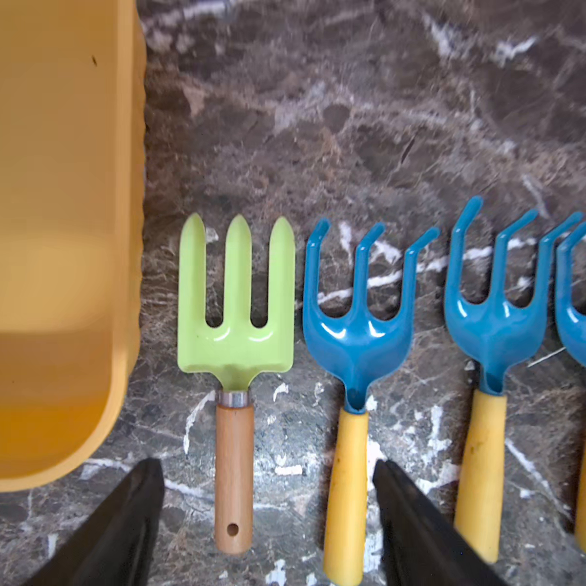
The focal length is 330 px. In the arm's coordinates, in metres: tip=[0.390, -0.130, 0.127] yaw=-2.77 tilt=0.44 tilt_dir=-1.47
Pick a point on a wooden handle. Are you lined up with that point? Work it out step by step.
Wooden handle: at (234, 469)
Where the gripper would land: (247, 373)
Error right in the picture: about -0.007 m
Error up in the picture: about -0.046 m
Picture right, in the arm's axes = (cos(yaw), sin(yaw)) = (cos(-2.77), sin(-2.77)) = (-0.932, -0.363)
Picture up, in the arm's axes = (-sin(yaw), cos(yaw)) = (0.363, -0.932)
Move = error right * picture right + error up * picture up = -0.007 * (-0.932, -0.363) + (-0.046) * (0.363, -0.932) = (-0.010, 0.045) m
New position = tip + move = (0.390, -0.130) + (-0.010, 0.045) = (0.380, -0.085) m
Distance to move = sqrt((-0.010)^2 + 0.045^2) = 0.046 m
Lined up (within 0.02 m)? 0.046 >= 0.02, so no
